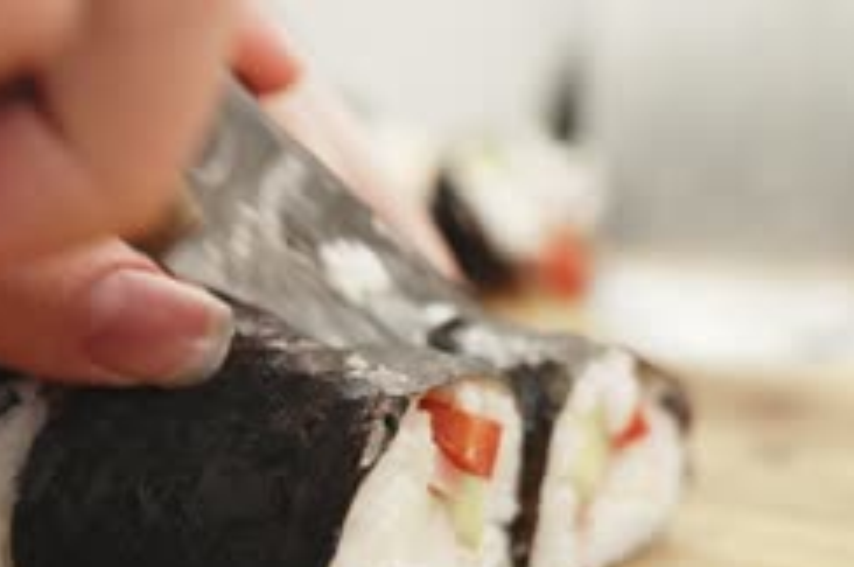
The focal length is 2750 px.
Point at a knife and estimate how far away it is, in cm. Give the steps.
Location: (299, 239)
Edges: (190, 169), (435, 327)
Size in pixels = √((435 − 190)² + (327 − 169)²) = 292 px
True size ≈ 2.8 cm
Depth = focal length × true size ÷ size in pixels = 2750 × 2.8 ÷ 292 = 26.4 cm
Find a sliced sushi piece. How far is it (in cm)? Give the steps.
Location: (278, 512)
Edges: (15, 540), (516, 488)
Size in pixels = √((516 − 15)² + (540 − 488)²) = 504 px
True size ≈ 4.5 cm
Depth = focal length × true size ÷ size in pixels = 2750 × 4.5 ÷ 504 = 24.6 cm
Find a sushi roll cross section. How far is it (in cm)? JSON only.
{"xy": [582, 453], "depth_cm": 27.0}
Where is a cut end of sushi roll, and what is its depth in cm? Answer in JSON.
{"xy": [421, 544], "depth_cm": 25.1}
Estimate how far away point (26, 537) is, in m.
0.26
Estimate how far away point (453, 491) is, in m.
0.25
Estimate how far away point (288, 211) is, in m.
0.26
